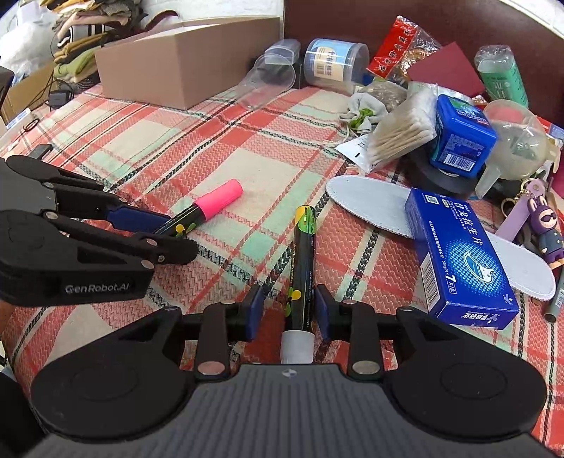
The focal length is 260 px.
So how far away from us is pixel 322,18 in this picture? 358 mm
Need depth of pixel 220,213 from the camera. 211 mm
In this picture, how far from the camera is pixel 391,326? 83 mm
